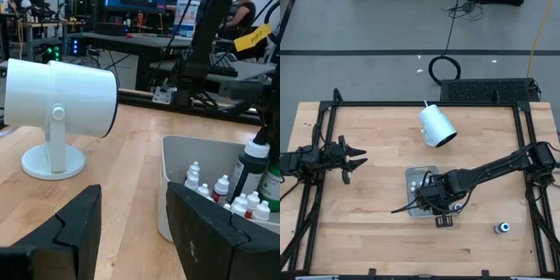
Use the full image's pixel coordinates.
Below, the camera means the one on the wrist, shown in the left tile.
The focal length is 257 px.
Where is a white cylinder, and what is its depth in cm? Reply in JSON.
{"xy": [60, 95], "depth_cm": 33.6}
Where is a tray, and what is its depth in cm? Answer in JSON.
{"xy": [185, 159], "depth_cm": 38.1}
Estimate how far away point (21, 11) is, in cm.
319.4
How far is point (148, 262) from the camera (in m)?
0.260
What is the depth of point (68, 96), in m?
0.339
